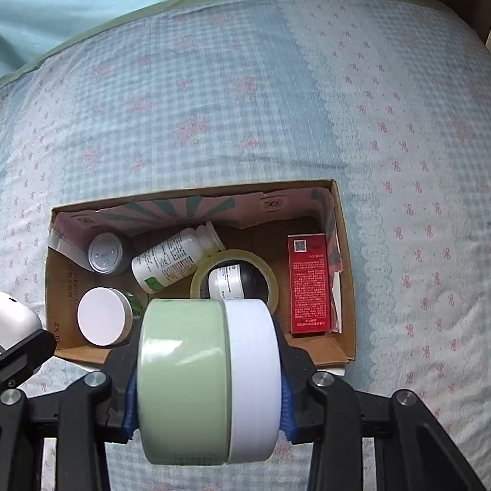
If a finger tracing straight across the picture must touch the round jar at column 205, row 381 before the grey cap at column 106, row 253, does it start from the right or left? right
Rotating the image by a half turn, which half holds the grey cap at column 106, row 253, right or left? right
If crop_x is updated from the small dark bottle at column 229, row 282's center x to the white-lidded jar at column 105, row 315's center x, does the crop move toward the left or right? left
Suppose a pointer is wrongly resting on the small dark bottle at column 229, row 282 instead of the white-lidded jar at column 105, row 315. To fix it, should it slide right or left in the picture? left
